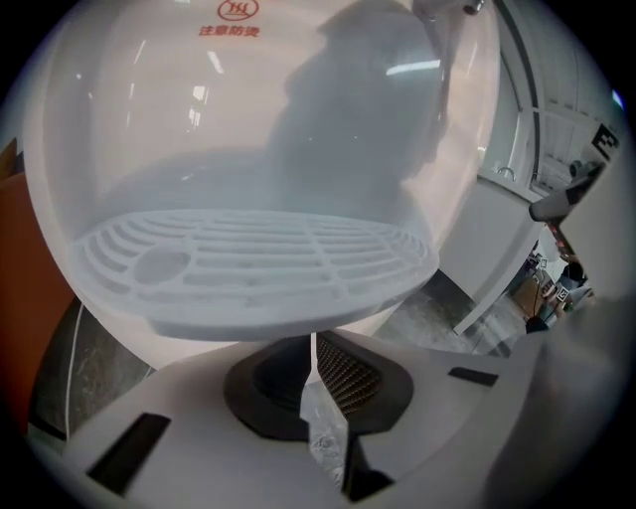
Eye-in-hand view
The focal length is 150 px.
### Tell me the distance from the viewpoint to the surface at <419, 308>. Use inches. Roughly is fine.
Looks like 30 inches.

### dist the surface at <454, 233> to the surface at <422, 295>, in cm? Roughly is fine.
approx 45 centimetres

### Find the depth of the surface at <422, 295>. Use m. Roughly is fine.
0.87 metres.

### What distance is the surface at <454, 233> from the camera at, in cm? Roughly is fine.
Approximately 70 centimetres.

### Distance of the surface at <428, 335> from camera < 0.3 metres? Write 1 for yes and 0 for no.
0

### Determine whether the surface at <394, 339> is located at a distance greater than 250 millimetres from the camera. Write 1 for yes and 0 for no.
1

